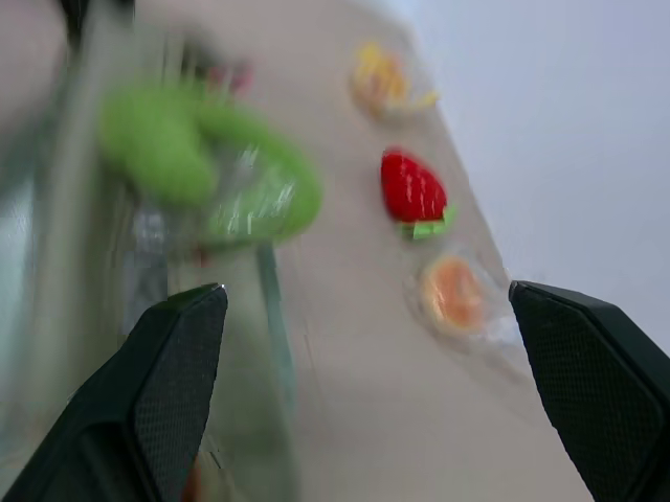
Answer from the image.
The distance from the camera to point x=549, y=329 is 3.4 in.
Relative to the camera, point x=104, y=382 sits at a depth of 2.4 in.
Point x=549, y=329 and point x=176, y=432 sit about 2.9 in from each other.
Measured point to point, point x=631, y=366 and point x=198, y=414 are 3.0 in apart.
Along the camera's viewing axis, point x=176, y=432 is 2.7 in out.
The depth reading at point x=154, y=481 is 2.5 in.
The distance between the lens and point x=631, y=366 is 2.5 in.
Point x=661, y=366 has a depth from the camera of 2.5 in.
